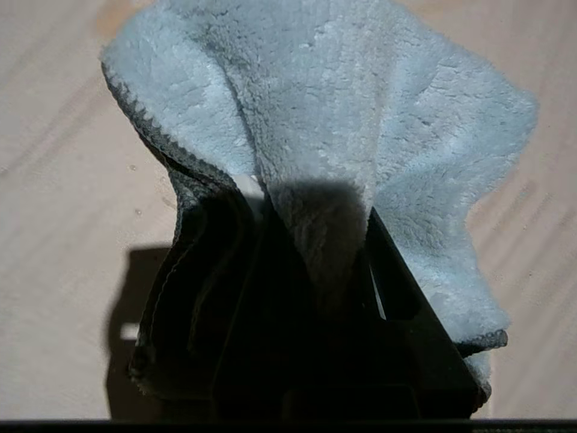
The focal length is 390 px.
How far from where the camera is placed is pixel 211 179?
0.116m

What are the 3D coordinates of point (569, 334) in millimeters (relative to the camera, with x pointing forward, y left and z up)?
(145, -107, -45)

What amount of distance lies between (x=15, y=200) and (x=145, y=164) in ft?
0.135

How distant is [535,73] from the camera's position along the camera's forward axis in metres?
0.151

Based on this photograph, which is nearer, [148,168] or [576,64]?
[148,168]

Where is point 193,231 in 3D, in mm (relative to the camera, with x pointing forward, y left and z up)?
(117, 29, -4)

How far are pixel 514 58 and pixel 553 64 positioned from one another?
17 millimetres

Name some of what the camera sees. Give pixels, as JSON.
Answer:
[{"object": "cloth", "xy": [325, 119]}]

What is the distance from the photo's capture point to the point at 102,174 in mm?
128

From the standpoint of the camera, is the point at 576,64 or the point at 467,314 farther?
the point at 576,64

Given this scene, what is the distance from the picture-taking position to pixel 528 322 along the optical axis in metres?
0.144

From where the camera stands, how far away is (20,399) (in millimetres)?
112

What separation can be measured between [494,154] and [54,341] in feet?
0.511

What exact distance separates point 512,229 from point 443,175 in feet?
0.139

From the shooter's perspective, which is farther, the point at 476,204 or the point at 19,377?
the point at 476,204

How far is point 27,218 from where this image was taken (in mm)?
119

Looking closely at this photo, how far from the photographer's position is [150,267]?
0.118 m

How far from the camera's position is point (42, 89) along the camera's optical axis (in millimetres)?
128
